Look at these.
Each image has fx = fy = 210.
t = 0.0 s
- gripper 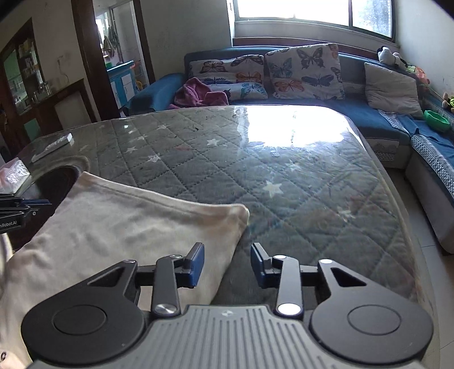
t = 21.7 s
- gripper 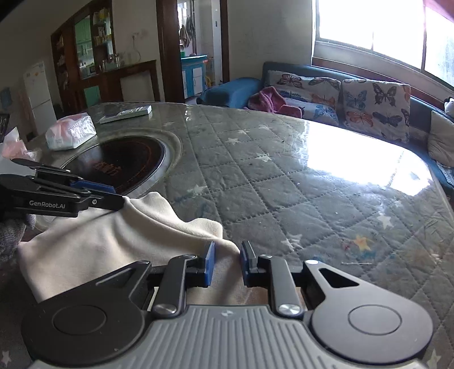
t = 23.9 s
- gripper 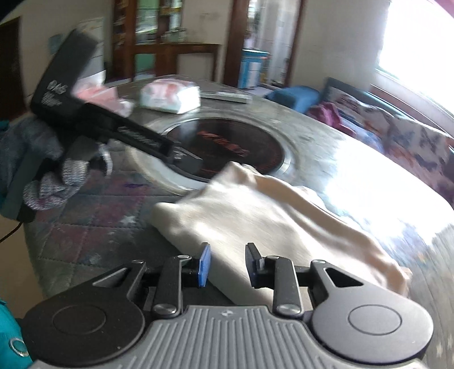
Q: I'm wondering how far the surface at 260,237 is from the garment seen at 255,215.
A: ~2.7 cm
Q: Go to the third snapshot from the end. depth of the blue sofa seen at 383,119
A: ~108.7 cm
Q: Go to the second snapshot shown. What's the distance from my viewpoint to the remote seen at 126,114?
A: ~50.2 cm
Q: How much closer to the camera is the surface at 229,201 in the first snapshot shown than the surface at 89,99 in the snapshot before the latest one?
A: 288.6 cm
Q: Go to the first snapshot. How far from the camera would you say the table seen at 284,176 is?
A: ~25.7 cm
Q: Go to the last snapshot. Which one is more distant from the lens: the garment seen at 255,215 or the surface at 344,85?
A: the surface at 344,85
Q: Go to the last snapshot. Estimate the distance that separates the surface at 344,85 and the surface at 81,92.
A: ~187.2 cm
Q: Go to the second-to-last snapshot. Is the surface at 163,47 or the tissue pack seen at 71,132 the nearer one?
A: the tissue pack seen at 71,132
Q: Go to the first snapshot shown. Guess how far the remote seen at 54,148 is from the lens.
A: ~44.5 cm
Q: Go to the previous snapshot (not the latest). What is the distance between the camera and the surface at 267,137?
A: ~36.7 cm
